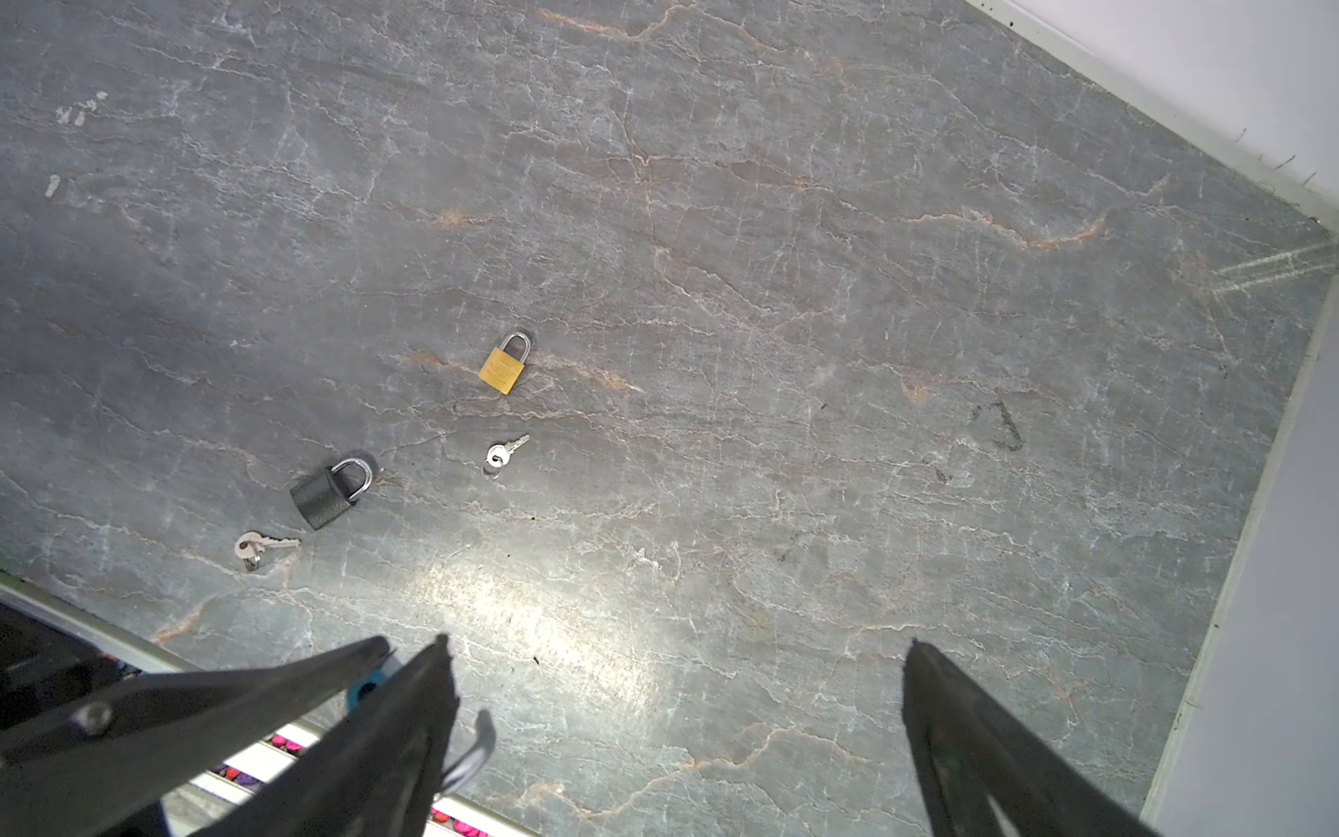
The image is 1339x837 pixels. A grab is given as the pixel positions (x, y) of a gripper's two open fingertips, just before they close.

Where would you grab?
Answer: [[485, 343], [538, 379]]

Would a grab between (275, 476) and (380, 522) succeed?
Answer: Yes

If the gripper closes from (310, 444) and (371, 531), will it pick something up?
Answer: Yes

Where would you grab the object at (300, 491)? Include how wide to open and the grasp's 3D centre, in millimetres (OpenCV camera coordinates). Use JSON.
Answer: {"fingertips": [[319, 455], [363, 520]], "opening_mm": 53, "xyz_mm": [-239, 56, 332]}

